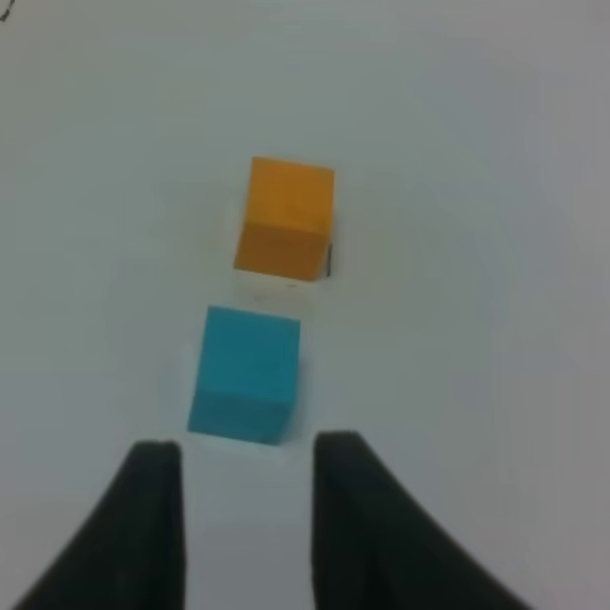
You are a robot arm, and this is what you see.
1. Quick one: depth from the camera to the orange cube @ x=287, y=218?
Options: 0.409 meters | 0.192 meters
0.409 meters
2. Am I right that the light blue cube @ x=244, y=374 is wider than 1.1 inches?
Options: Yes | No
Yes
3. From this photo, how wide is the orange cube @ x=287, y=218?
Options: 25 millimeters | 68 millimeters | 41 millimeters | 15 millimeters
41 millimeters
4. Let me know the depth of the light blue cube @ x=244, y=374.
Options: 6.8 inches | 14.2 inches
14.2 inches
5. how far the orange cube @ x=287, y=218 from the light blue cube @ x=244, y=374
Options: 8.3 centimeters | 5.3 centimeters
8.3 centimeters
